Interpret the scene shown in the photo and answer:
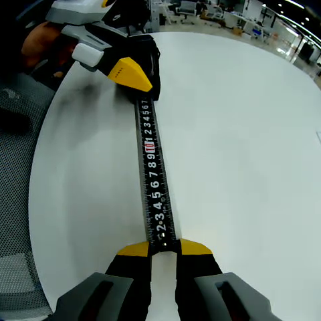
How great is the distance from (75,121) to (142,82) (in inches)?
4.63

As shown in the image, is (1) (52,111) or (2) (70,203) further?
(1) (52,111)

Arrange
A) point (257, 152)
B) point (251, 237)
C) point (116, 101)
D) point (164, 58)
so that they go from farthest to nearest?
1. point (164, 58)
2. point (116, 101)
3. point (257, 152)
4. point (251, 237)

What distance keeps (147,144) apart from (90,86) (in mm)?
178

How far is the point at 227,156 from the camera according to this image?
15.2cm

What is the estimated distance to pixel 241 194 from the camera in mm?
136

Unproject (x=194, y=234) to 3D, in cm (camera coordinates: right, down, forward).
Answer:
(3.3, 7.3, 12.3)

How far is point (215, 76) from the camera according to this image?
0.210m

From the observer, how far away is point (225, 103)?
183mm

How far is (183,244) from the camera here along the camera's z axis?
0.295 ft

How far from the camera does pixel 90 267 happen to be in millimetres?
109

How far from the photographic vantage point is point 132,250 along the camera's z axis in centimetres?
8.1

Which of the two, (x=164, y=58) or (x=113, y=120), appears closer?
(x=113, y=120)

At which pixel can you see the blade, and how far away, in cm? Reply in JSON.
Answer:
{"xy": [153, 181], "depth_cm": 12.2}

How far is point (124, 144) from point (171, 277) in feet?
0.508

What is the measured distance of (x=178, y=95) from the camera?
18.7 centimetres

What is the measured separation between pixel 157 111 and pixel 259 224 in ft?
0.620

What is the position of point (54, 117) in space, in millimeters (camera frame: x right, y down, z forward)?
(-183, -77, 187)
